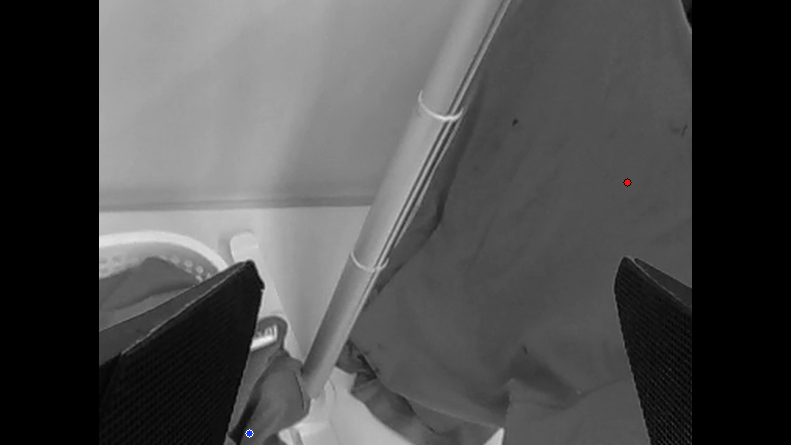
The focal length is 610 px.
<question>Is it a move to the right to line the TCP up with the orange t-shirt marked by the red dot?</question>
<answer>yes</answer>
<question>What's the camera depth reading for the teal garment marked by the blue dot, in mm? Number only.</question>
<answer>438</answer>
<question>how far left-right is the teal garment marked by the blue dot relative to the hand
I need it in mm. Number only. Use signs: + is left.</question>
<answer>136</answer>
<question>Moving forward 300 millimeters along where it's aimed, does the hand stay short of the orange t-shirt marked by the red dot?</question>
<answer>no</answer>
